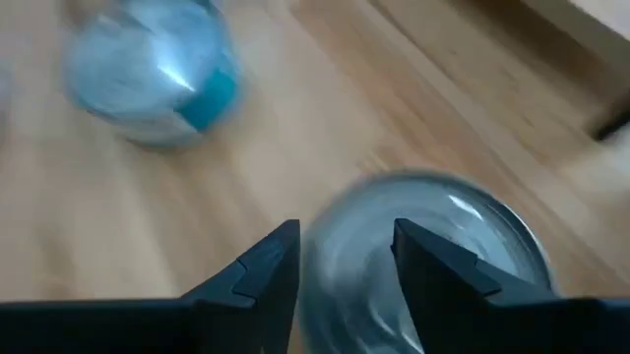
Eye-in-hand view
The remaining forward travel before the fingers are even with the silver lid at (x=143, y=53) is eight centimetres.
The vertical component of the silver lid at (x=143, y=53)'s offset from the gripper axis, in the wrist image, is six centimetres up.
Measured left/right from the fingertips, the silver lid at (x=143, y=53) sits ten centimetres to the left.
